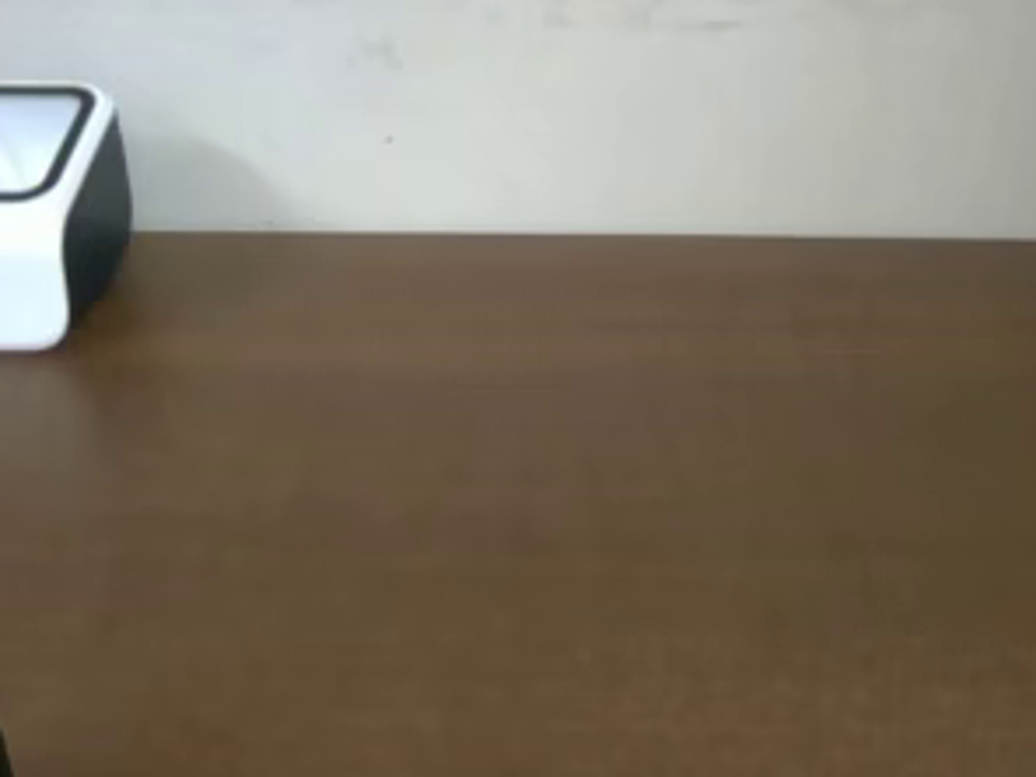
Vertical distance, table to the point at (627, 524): 0.0 cm
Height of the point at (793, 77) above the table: 9.0 cm
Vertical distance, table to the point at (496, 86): 8.3 cm
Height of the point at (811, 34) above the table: 11.2 cm
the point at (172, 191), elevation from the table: 2.2 cm
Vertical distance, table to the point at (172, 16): 11.8 cm
